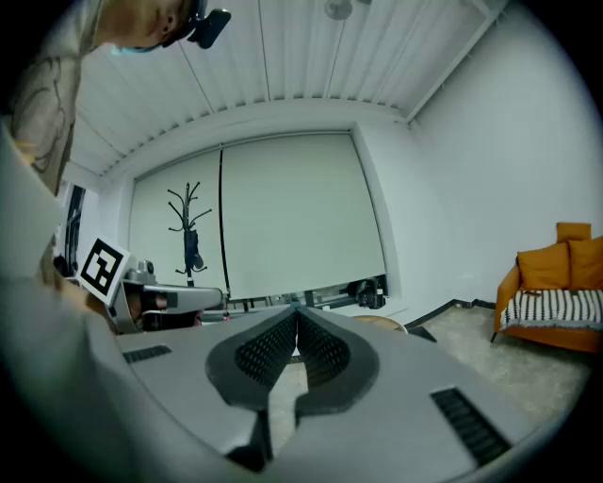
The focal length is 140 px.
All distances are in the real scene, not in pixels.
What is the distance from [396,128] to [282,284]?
101.26 inches

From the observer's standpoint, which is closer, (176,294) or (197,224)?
(176,294)

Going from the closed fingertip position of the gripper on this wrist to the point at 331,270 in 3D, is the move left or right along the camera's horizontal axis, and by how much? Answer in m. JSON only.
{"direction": "right", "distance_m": 0.333}

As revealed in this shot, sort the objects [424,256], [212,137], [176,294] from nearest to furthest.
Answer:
[176,294] < [424,256] < [212,137]

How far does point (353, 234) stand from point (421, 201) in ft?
3.139

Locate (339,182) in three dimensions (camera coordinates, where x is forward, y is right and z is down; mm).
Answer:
(1554, 467, -664)

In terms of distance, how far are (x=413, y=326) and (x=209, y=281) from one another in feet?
7.562

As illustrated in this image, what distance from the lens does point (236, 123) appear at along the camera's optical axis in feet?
4.570

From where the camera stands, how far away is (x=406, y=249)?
1277 millimetres

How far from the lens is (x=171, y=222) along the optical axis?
143.5cm

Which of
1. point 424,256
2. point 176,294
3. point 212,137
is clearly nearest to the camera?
point 176,294

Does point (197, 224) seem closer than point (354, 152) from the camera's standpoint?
Yes

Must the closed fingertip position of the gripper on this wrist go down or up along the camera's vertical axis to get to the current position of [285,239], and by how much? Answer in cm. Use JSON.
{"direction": "up", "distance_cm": 6.0}

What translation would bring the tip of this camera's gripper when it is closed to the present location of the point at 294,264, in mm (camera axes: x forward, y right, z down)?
(1311, -43, 196)

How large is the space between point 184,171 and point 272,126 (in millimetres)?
1335

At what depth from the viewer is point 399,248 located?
1275mm

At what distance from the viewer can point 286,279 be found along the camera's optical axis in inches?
54.94

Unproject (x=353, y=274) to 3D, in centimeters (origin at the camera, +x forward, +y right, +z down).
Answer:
(142.3, 57.2, 37.0)

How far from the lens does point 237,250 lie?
1419 mm

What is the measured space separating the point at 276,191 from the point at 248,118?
1.030 metres

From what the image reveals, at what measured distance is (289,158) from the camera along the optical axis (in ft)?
5.171

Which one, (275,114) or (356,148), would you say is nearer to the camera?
(275,114)

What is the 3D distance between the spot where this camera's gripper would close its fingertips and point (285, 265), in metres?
1.330

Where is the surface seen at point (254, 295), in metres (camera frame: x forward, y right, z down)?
(1.364, -0.453, 0.570)

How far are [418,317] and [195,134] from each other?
3515 millimetres

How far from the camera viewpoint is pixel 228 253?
1.412 meters

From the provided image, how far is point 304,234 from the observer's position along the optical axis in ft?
4.793
